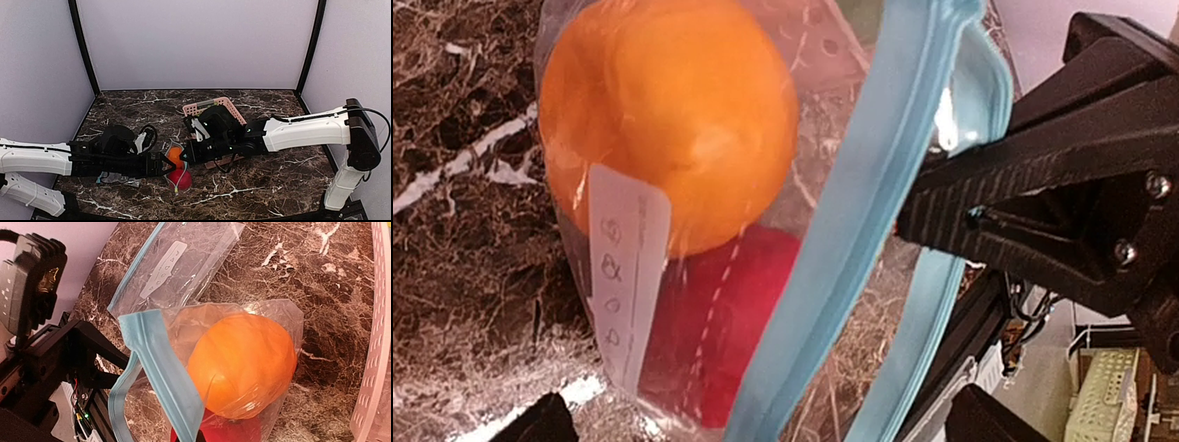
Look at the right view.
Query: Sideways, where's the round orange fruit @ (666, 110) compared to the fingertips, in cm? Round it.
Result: Left: 2 cm
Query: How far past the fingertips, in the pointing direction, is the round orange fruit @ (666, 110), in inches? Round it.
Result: 1 in
